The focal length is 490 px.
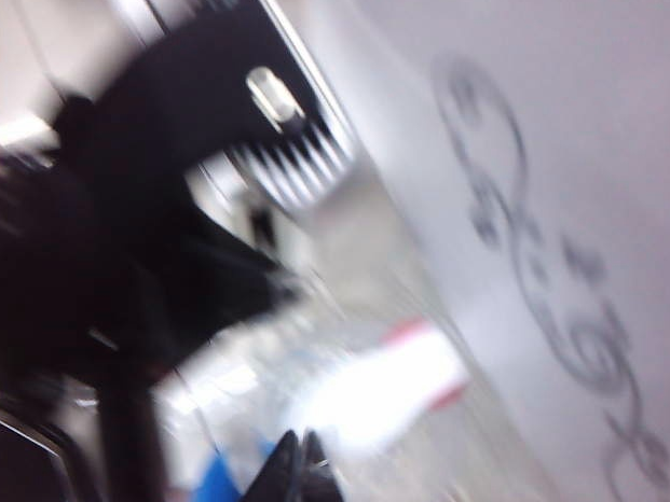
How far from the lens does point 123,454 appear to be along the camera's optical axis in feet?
0.417

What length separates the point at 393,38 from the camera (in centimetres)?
8.2

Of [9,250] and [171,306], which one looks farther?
[171,306]

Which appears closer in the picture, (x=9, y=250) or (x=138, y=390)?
(x=9, y=250)

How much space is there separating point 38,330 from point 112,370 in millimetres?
21

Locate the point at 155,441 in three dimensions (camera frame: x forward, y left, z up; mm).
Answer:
(130, 47, -50)

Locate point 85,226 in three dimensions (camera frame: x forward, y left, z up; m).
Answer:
(0.123, 0.062, 0.006)

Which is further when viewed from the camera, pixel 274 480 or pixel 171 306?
pixel 171 306

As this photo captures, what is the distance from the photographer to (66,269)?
11.9 cm

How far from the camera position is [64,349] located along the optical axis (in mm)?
125

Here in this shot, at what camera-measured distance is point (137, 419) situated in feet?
0.427

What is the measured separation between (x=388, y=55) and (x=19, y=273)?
0.094m

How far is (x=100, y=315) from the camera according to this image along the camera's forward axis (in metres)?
0.126

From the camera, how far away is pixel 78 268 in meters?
0.121

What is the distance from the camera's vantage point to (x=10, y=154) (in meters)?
0.121

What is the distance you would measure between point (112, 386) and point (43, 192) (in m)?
0.053

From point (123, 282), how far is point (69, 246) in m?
0.015

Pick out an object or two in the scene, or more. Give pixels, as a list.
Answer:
- blurred tap (390, 384)
